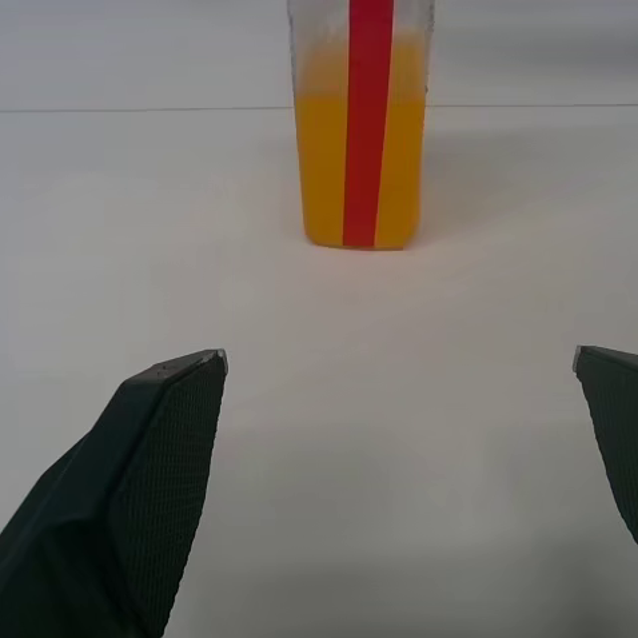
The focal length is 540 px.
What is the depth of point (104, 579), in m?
0.061
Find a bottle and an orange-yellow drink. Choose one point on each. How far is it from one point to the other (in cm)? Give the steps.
Bottle: pixel (361, 127), depth: about 16.4 cm
Orange-yellow drink: pixel (319, 167), depth: about 17.4 cm
Difference in the image plane: about 1.7 cm
Depth difference = 17.4 - 16.4 = 1.0 cm
Straight-line distance = sqrt(difference in the image plane^2 + depth difference^2) = sqrt(1.7^2 + 1.0^2) = 2.0 cm
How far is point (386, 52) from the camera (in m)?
0.150
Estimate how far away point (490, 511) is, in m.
0.113
